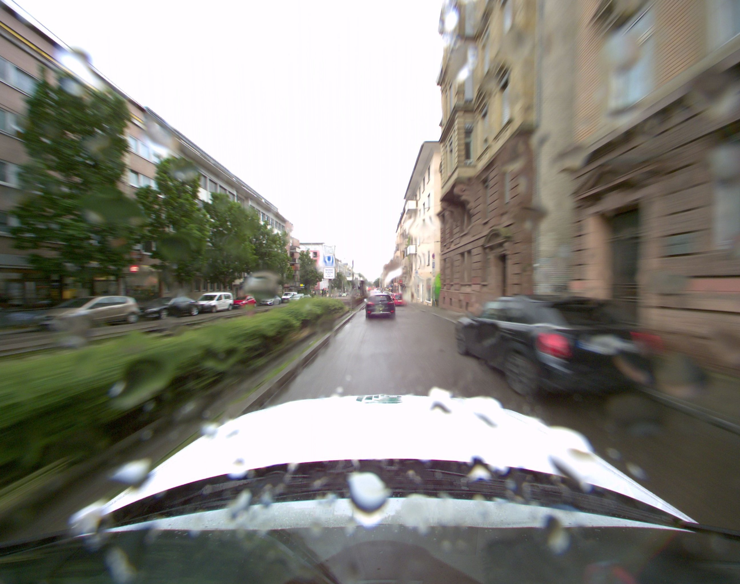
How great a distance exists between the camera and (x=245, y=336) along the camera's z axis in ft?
15.9

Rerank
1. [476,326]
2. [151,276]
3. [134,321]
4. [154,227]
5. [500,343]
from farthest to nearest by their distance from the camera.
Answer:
1. [151,276]
2. [154,227]
3. [134,321]
4. [476,326]
5. [500,343]

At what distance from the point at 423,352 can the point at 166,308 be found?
18.7 meters

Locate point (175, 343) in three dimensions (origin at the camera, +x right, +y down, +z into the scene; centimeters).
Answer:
(-245, 64, 339)

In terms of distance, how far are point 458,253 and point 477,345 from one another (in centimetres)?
1442

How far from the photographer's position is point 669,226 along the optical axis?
17.4 feet

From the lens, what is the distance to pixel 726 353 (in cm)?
438

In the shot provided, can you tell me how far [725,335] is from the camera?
174 inches

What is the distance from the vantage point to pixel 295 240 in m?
71.0

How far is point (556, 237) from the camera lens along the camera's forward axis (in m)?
10.8

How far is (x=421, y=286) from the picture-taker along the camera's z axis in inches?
1375

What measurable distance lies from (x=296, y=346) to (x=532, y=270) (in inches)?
358

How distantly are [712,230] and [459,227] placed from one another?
1420cm

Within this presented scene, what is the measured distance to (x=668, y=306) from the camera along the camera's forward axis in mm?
5282

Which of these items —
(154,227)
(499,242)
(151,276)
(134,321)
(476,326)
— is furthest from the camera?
(151,276)

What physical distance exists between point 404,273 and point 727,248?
4558 centimetres

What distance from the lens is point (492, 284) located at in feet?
45.0

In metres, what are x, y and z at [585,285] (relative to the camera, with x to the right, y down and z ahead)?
(5.52, -0.14, 7.25)

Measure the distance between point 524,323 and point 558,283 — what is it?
8518mm

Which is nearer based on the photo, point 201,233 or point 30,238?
point 30,238

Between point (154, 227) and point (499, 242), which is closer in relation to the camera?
point (499, 242)

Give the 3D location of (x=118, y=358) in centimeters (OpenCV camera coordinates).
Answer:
(-250, 66, 270)
